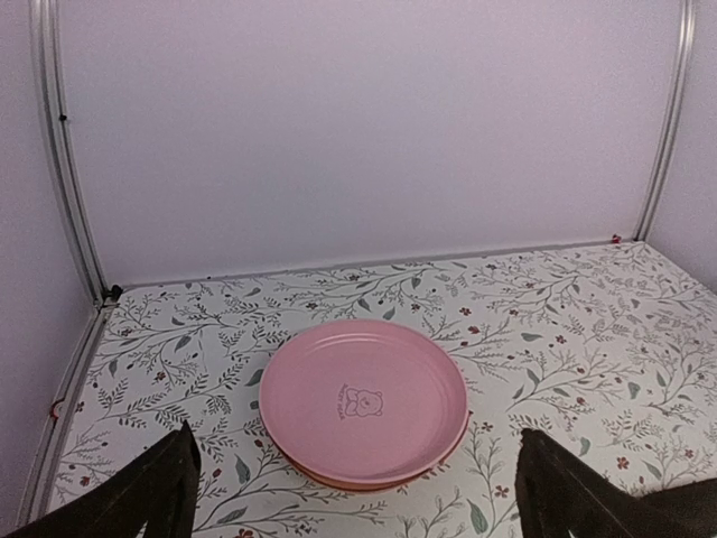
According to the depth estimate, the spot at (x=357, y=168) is 559 mm from the camera.
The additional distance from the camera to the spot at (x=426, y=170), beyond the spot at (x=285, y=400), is 238 mm.
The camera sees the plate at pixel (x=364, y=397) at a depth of 364 mm.
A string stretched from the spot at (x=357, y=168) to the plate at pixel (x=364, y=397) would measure 337 mm.
